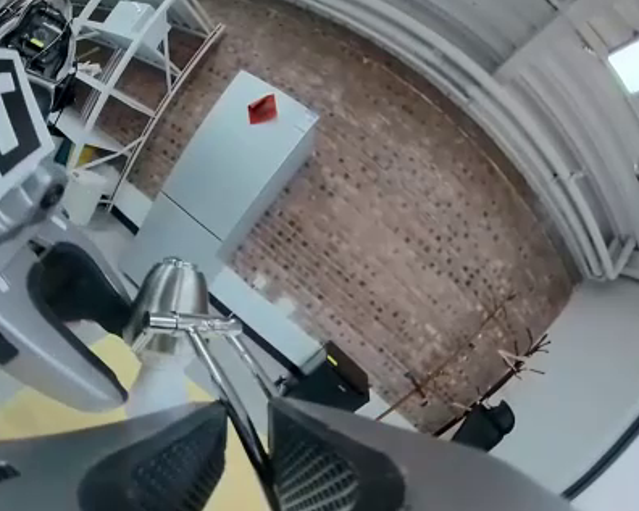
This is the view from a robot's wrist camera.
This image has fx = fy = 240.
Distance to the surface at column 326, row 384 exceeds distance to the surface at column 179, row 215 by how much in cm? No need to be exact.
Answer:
26 centimetres
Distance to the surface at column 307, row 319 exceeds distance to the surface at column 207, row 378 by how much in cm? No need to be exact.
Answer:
73 centimetres
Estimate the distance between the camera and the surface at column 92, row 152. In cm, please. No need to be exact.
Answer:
153 centimetres
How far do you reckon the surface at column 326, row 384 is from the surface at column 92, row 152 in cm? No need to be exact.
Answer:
279 centimetres
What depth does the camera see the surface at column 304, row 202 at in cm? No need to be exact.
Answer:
186 centimetres
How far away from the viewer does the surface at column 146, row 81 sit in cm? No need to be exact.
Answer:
168 centimetres
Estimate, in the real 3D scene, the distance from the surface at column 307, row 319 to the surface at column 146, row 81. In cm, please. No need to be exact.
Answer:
270 centimetres
